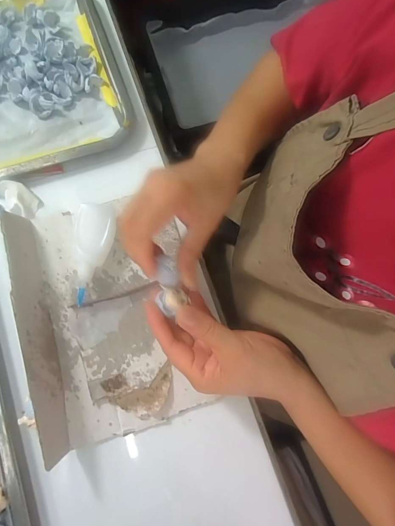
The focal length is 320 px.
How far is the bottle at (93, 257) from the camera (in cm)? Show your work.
Edges: (80, 205), (83, 305)
Real size ≈ 10.4 cm
Size in pixels = √((83 − 80)² + (305 − 205)²) = 100 px
Distance from the camera = focal length × real size ÷ size in pixels = 320 × 10.4 ÷ 100 = 33.3 cm
